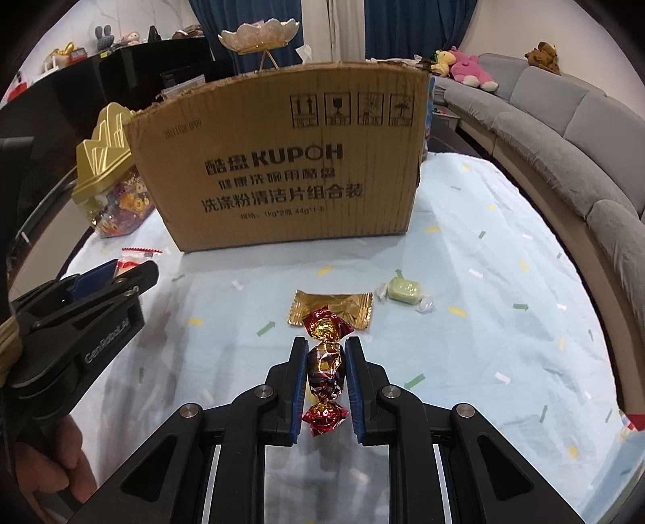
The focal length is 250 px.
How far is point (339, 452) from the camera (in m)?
0.120
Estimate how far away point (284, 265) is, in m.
0.214
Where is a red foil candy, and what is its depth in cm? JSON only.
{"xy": [325, 415], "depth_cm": 10.0}
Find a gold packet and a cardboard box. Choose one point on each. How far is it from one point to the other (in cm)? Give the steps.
Gold packet: at (352, 308), depth ≈ 17.4 cm
Cardboard box: at (298, 151), depth ≈ 15.8 cm
Offset in the image plane ≈ 11.6 cm
Depth offset = 17.4 - 15.8 = 1.6 cm
Distance = √(offset in the image plane² + depth offset²) = √(11.6² + 1.6²) = 11.7 cm
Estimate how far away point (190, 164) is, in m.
0.155
